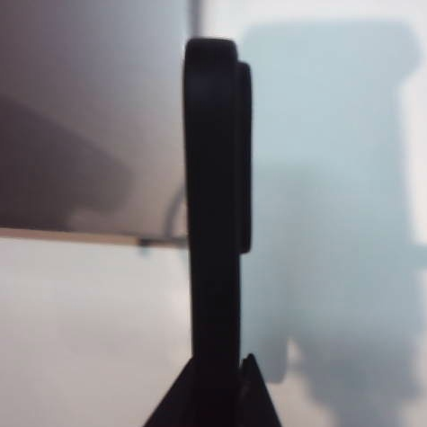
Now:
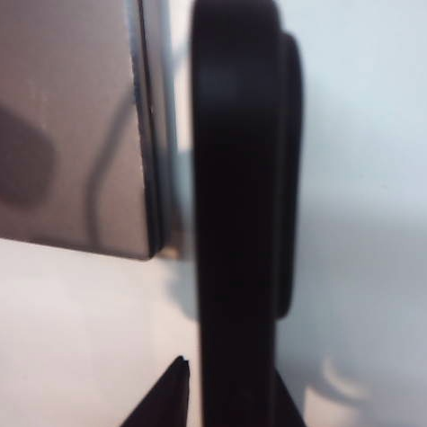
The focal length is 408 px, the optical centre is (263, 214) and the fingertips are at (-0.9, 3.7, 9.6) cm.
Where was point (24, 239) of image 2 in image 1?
[107, 234]
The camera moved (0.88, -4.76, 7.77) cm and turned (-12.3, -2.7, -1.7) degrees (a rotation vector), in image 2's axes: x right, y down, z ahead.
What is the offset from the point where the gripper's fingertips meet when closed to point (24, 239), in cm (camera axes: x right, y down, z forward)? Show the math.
Same point in image 1: (107, 234)
Lens distortion: small
With the camera's turn undone = (107, 234) rotated by (12.3, 2.7, 1.7) degrees = (128, 142)
Disparity in x = 128 - 24 = 104 px
Pixels from centre = 128 - 263 = -135 px
Depth = (focal length * move right - pixels from centre * move ahead) / disparity = (408 * 0.88 - (-135) * 7.77) / 104 = (359.04 - (-1048.95)) / 104 = 1407.99 / 104 = 13.5 cm
Right of the camera = (x - centre x) * depth / focal length = (24 - 263) * 13.5 / 408 = -7.9 cm
Down from the camera = (y - centre y) * depth / focal length = (239 - 214) * 13.5 / 408 = 0.8 cm
Offset = (right, down, depth) - fingertips = (-7.9, 0.8, 13.5) - (-0.9, 3.7, 9.6) = (-7.0, -2.9, 3.9) cm
Between the fingers? no
